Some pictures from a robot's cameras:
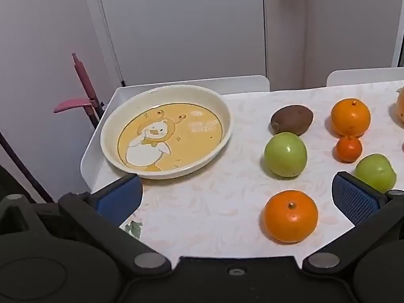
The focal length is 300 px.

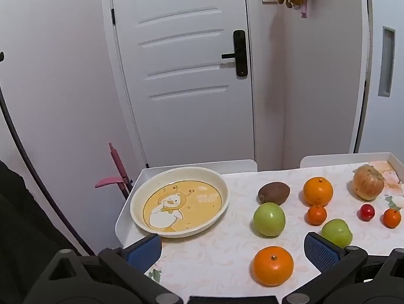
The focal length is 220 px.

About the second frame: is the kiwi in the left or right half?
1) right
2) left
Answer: 1
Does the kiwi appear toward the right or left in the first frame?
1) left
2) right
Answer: 2
